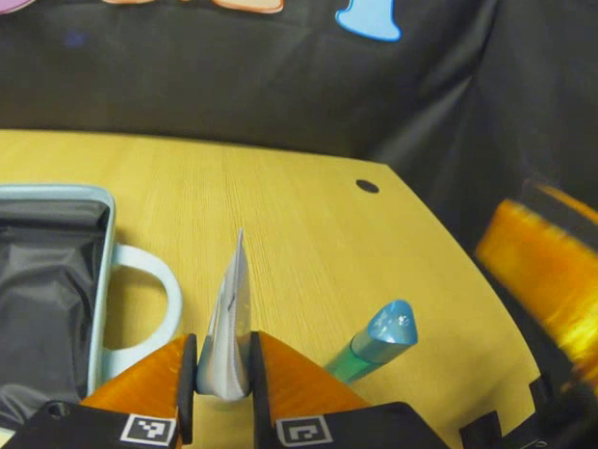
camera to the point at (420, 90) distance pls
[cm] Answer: 63.4 cm
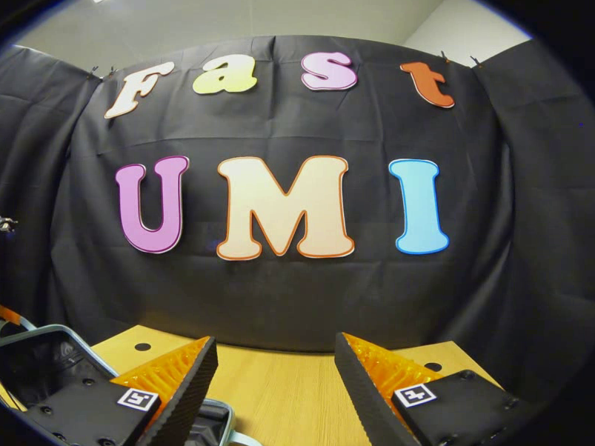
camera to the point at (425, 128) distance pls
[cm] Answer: 66.0 cm
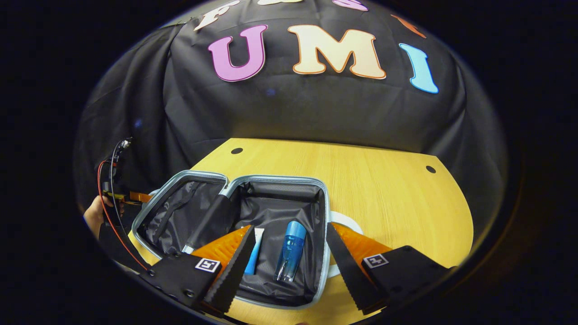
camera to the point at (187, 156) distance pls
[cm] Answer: 76.2 cm
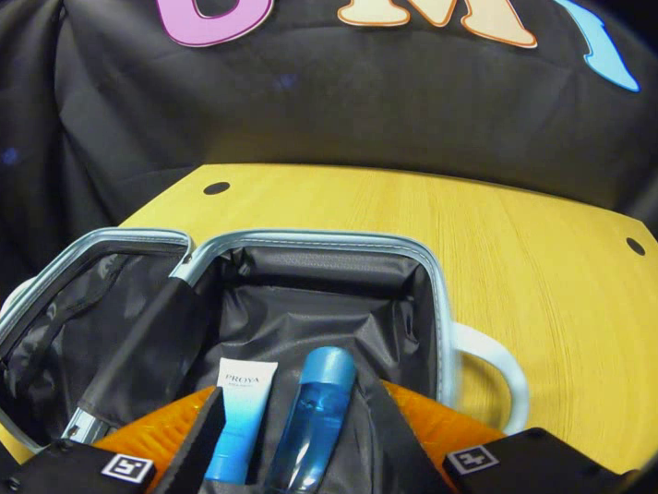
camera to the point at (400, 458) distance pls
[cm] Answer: 8.0 cm
